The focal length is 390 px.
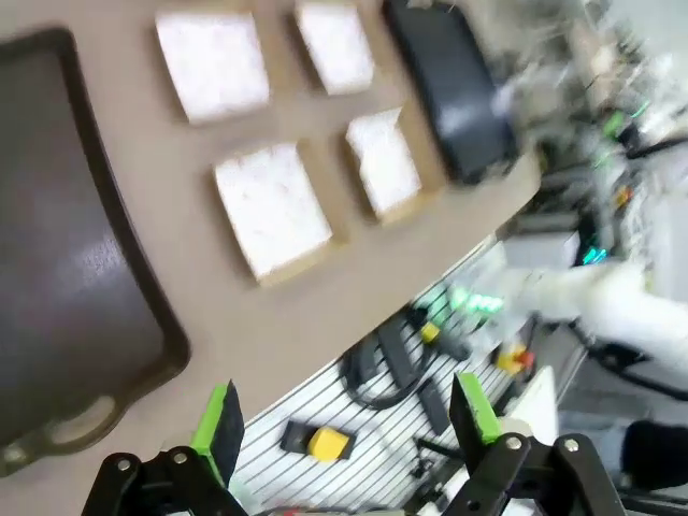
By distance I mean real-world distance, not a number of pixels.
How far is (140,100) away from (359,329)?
385 millimetres

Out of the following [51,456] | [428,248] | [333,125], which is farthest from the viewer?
[428,248]

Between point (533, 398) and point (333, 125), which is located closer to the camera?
point (333, 125)

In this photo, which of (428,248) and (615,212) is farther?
(615,212)

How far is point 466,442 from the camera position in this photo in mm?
108

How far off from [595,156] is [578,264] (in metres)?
0.764

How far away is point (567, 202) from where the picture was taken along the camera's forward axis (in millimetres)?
2174

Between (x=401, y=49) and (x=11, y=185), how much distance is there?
577mm

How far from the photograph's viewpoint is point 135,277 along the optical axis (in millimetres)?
343

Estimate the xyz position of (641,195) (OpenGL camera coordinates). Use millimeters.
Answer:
(1920, 437, -1968)

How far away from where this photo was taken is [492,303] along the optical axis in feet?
2.777

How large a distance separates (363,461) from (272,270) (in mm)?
483

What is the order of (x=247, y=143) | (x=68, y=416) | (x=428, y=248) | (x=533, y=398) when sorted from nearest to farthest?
(x=68, y=416) → (x=247, y=143) → (x=428, y=248) → (x=533, y=398)

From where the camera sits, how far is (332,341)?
0.486 metres

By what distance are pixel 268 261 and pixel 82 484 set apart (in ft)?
1.091

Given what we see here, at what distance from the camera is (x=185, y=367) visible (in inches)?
13.83

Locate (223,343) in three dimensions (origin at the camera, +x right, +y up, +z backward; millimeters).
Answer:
(-130, -87, -401)

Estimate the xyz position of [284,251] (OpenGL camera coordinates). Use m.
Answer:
(-0.068, 0.014, -0.446)

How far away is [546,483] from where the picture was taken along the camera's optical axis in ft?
0.269

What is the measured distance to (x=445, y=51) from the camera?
0.636 metres

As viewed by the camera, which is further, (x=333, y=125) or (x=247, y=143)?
(x=333, y=125)

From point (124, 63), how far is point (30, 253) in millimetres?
215

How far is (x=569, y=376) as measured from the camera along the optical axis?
318.0cm
